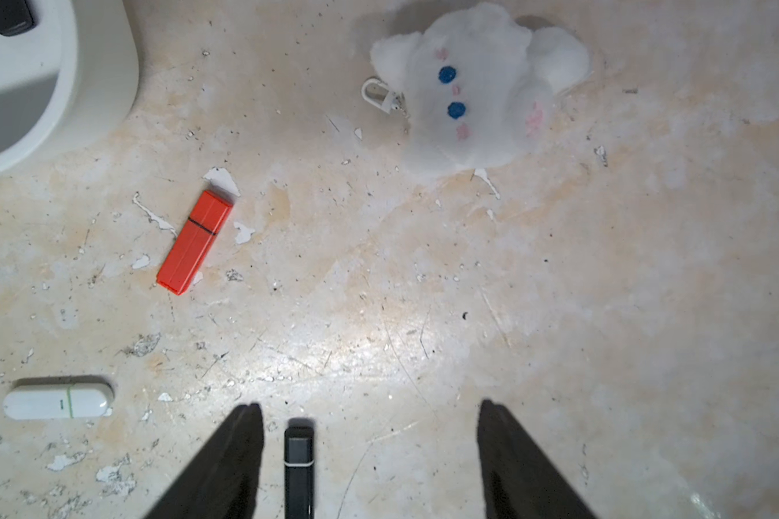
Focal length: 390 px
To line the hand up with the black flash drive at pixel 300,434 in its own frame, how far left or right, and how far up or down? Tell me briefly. Go 31 millimeters left and 122 millimeters down.
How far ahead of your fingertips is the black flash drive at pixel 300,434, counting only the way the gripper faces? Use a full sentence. The gripper's remaining advance to be level with the black flash drive at pixel 300,434 is 85 millimeters.
